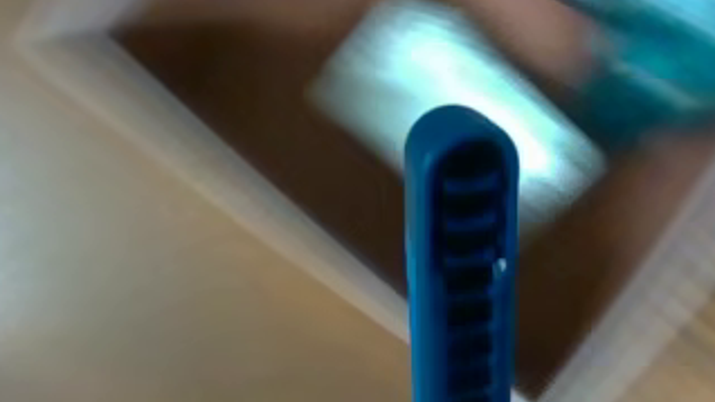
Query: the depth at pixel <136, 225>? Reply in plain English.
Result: Close to 307 mm.
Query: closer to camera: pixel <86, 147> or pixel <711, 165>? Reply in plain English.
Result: Looks like pixel <711, 165>.
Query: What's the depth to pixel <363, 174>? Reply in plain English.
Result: 283 mm, roughly.
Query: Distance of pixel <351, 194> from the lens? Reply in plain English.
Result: Pixel <351, 194> sits about 284 mm away.
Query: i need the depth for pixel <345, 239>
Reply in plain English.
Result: About 285 mm.
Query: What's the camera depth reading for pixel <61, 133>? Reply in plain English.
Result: Around 314 mm.
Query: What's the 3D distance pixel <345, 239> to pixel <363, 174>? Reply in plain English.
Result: Roughly 26 mm in a straight line.
